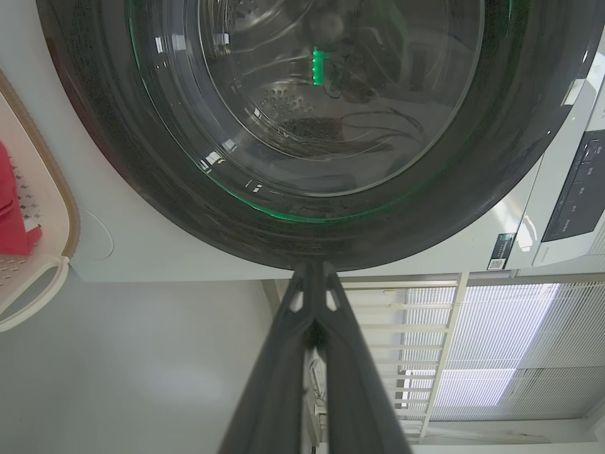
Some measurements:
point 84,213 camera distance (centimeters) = 45.3
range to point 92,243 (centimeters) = 47.9
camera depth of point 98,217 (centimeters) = 45.3
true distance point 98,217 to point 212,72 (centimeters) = 26.9
